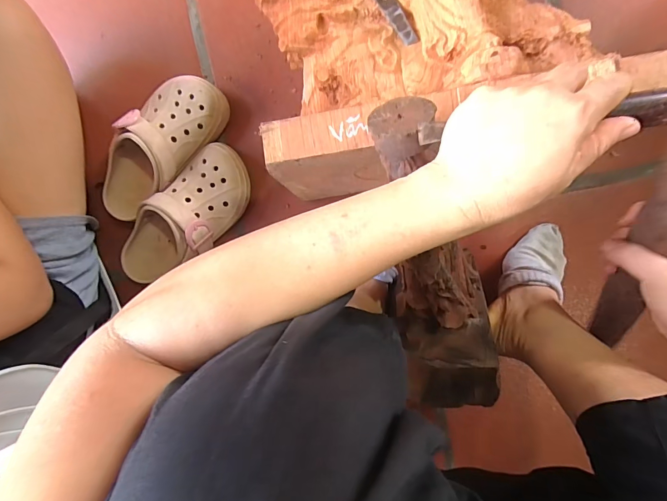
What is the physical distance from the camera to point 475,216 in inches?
8.72

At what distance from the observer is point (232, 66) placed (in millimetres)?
554

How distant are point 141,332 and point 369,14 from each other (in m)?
0.401

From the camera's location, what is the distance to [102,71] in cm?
57.4

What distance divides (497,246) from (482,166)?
37.0cm

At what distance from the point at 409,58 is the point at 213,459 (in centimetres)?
39.1

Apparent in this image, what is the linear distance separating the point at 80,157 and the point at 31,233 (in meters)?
0.124

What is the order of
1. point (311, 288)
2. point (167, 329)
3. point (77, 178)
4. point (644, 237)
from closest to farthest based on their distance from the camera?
1. point (167, 329)
2. point (311, 288)
3. point (644, 237)
4. point (77, 178)

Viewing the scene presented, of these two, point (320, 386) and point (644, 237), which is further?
point (644, 237)

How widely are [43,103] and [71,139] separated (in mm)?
55

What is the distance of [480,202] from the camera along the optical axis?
218 mm

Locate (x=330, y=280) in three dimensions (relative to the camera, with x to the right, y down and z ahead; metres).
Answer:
(-0.002, 0.018, 0.216)

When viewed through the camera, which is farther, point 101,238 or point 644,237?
point 101,238

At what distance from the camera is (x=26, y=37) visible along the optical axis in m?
0.433

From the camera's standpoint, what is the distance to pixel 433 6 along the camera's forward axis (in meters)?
0.358

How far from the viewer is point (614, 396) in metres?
0.295

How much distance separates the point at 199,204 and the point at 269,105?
186 millimetres

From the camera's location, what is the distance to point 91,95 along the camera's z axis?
572 mm

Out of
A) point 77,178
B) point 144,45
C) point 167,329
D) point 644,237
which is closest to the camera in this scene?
point 167,329

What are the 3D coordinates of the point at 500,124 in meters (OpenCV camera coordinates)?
(0.101, -0.076, 0.218)

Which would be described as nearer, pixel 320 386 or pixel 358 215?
pixel 320 386

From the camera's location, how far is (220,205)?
533 mm

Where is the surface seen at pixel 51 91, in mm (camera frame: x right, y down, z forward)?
(-358, -201, 460)
